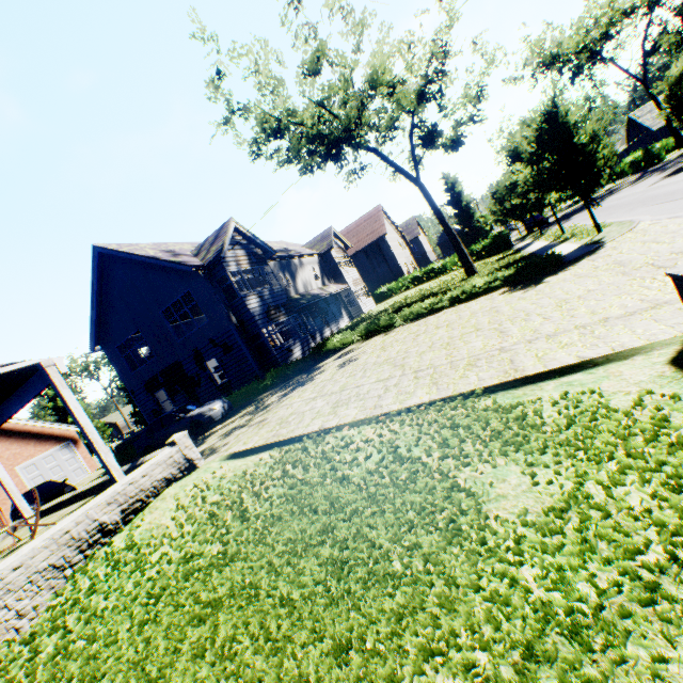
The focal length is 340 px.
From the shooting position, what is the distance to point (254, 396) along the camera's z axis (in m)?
18.2

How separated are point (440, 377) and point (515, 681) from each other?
5511 millimetres

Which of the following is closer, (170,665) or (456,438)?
(170,665)

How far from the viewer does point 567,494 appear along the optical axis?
10.8 feet

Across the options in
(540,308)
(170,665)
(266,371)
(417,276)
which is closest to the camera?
(170,665)

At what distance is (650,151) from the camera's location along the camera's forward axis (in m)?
35.4

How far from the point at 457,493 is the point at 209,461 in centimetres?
742

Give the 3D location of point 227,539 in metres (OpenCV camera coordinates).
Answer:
(-1.69, 2.95, 5.09)

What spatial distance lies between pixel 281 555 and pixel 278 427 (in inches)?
193

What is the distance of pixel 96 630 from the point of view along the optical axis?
4.59 meters

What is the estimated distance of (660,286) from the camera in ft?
22.7

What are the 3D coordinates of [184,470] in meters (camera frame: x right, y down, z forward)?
(-4.10, 3.35, 8.89)

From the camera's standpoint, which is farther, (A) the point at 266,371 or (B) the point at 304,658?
(A) the point at 266,371

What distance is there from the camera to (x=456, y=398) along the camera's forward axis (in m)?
6.32

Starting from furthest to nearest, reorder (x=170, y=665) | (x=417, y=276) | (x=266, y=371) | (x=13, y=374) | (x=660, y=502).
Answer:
(x=417, y=276) > (x=266, y=371) > (x=13, y=374) > (x=170, y=665) > (x=660, y=502)

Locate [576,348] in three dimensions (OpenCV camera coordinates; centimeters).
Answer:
(404, 12, 586)

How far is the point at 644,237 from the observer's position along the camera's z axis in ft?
36.1

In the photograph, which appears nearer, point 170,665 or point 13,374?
point 170,665

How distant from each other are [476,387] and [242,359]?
1460 centimetres

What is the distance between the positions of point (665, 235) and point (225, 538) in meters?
13.6

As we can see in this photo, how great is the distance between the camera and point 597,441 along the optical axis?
149 inches

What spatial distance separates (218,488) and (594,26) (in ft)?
194

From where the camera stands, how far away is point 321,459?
249 inches
